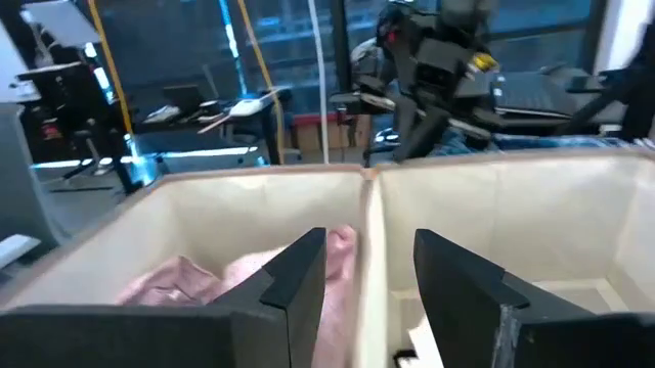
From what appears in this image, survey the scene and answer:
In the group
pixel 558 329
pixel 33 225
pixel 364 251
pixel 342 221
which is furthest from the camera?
pixel 33 225

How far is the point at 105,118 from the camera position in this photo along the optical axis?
2079mm

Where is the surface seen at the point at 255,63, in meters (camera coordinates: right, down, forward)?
(-0.694, -1.144, 3.056)

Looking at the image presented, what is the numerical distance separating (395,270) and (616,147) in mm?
292

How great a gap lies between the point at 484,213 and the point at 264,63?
302.6 centimetres

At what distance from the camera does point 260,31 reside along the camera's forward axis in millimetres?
2967

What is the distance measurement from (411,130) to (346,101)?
634 millimetres

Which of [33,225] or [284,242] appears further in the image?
[33,225]

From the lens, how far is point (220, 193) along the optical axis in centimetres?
45.8

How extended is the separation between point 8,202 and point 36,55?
288.7cm

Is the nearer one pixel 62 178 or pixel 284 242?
pixel 284 242

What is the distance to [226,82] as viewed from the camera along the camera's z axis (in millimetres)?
3074

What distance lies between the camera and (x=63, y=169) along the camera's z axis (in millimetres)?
3136

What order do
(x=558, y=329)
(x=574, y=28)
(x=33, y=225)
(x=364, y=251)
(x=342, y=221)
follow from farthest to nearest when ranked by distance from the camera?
1. (x=574, y=28)
2. (x=33, y=225)
3. (x=342, y=221)
4. (x=364, y=251)
5. (x=558, y=329)

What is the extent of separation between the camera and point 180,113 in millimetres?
2154

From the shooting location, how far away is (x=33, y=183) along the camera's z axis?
1.025 meters

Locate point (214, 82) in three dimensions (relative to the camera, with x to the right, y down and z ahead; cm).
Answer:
(-108.6, -98.5, 308.9)

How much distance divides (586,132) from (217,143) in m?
2.930

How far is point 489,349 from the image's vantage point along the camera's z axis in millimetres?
61

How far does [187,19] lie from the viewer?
2915 millimetres

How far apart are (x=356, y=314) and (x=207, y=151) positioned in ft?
10.557

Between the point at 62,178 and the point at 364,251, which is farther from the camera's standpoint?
the point at 62,178

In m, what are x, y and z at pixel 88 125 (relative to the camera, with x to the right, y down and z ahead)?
(-1.522, -0.391, 2.062)
